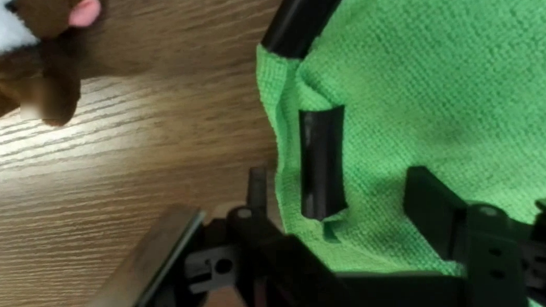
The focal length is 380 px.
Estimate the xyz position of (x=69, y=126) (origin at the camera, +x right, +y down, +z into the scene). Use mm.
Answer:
(-101, -13, 192)

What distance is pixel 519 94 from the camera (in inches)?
5.35

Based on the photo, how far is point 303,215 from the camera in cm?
16.6

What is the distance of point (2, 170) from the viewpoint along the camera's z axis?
0.21m

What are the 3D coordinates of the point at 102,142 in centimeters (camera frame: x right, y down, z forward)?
(-8.5, -0.6, 19.1)

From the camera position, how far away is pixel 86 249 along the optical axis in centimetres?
22.9

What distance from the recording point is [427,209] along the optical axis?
13.9cm

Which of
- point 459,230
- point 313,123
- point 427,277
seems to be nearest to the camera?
point 427,277

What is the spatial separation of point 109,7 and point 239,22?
0.06m

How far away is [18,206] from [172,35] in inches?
5.87

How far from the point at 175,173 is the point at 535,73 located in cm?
15.6

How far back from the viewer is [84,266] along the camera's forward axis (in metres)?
0.24

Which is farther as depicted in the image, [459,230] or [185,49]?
[185,49]

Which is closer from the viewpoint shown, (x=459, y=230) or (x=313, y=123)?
(x=459, y=230)

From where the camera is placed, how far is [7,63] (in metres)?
0.14

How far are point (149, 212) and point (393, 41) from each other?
148mm

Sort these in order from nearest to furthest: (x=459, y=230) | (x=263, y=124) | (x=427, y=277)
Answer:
(x=427, y=277), (x=459, y=230), (x=263, y=124)

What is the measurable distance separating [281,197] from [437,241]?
6.7 centimetres

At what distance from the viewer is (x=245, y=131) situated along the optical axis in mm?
172

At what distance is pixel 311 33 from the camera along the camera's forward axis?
138 millimetres

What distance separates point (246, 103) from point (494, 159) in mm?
101

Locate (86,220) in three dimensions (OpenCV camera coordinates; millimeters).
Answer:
(-106, 38, 219)

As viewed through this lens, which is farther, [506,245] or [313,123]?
[313,123]
